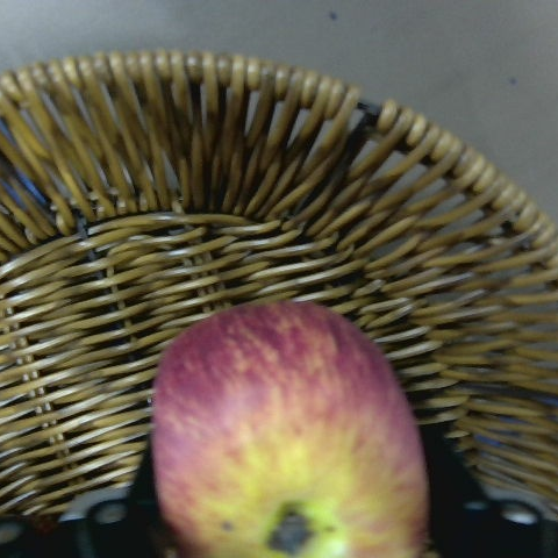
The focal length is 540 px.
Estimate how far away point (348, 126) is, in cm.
11.9
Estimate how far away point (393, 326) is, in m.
0.163
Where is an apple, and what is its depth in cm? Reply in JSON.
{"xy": [286, 430], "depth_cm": 9.6}
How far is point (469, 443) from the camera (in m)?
0.168
